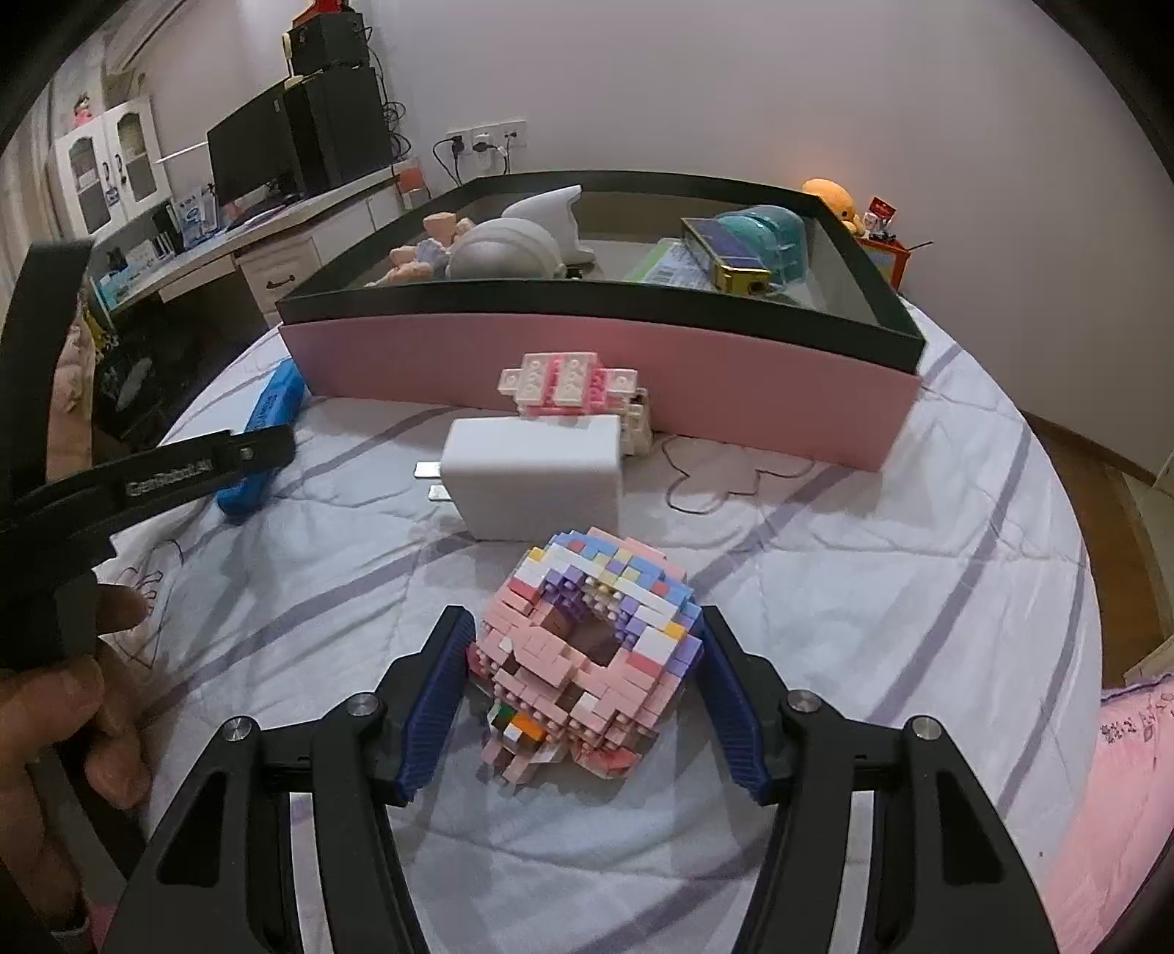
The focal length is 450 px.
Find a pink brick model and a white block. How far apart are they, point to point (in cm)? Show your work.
Pink brick model: at (560, 704), depth ≈ 8.9 cm
White block: at (519, 478), depth ≈ 12.1 cm
Difference in the image plane ≈ 5.0 cm
Depth difference = 12.1 - 8.9 = 3.2 cm
Distance = √(difference in the image plane² + depth difference²) = √(5.0² + 3.2²) = 5.9 cm
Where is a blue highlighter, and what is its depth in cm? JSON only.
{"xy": [283, 395], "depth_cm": 18.7}
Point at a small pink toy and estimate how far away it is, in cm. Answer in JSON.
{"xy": [552, 382], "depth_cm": 12.5}
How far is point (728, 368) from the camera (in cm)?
13.9
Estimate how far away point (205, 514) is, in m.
0.16
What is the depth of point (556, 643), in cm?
9.3
